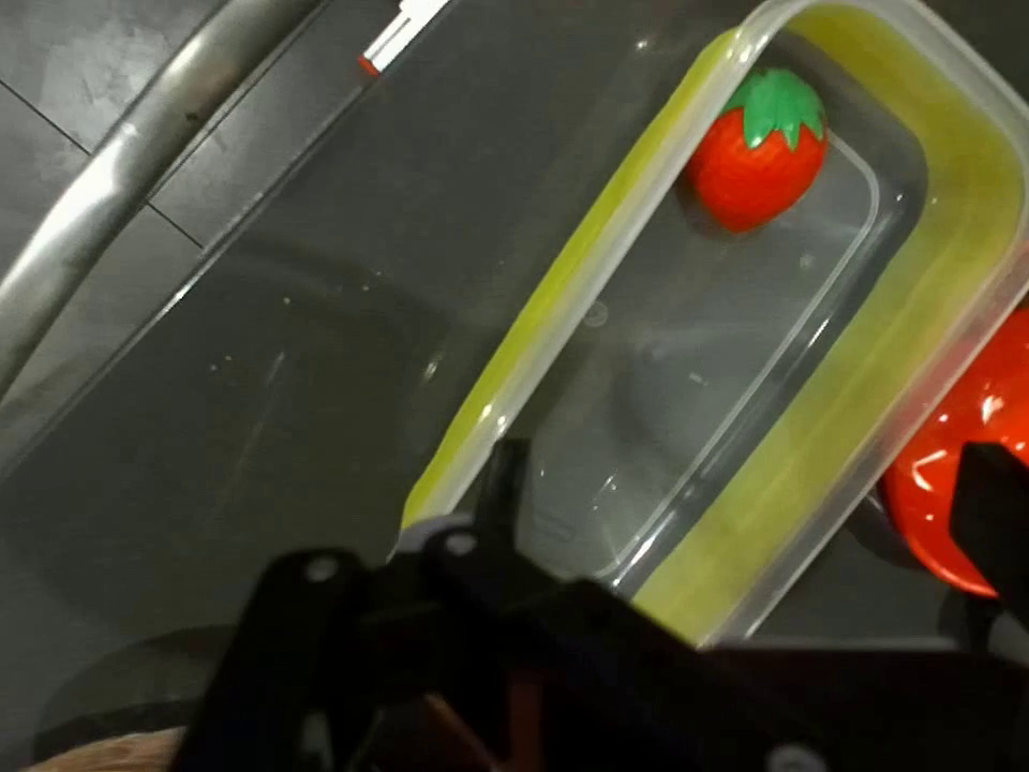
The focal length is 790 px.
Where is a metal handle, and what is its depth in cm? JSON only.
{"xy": [193, 98], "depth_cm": 30.1}
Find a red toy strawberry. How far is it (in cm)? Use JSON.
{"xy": [755, 162], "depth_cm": 24.9}
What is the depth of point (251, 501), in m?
0.280
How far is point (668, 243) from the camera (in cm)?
27.6
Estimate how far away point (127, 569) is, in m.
0.280
